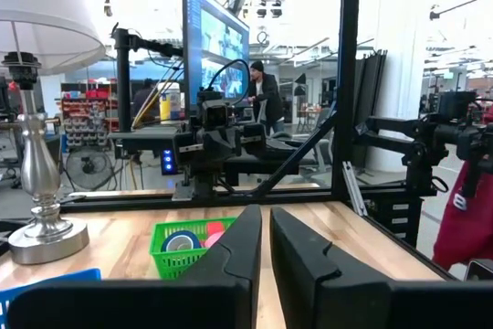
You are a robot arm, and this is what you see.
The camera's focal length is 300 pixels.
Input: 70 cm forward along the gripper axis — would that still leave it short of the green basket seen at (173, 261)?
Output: No
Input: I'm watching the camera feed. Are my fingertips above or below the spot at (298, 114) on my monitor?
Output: Below
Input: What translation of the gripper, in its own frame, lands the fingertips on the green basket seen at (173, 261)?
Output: Left by 11.2 cm, then down by 24.3 cm, then forward by 28.9 cm
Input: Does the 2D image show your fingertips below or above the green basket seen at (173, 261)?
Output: Above
